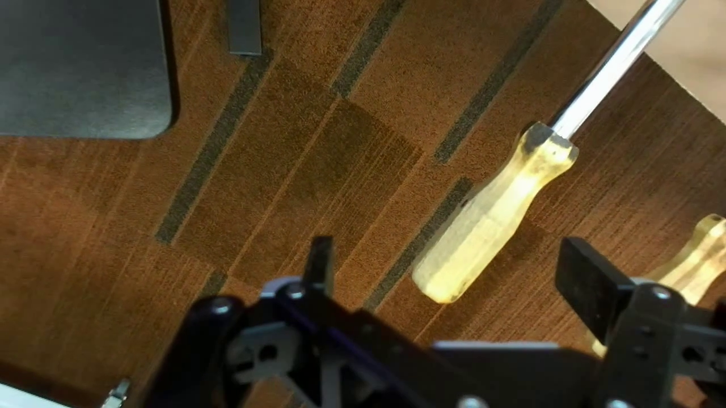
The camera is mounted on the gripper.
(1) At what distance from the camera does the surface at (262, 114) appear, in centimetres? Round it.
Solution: 104cm.
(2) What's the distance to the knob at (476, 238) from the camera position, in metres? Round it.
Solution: 0.24m.
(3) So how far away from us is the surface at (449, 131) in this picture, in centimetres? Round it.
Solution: 109cm.
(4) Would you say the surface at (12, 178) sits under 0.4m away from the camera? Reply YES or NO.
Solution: NO.
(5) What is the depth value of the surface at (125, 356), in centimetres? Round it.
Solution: 131cm.
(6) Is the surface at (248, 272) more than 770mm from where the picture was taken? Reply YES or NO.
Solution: YES.
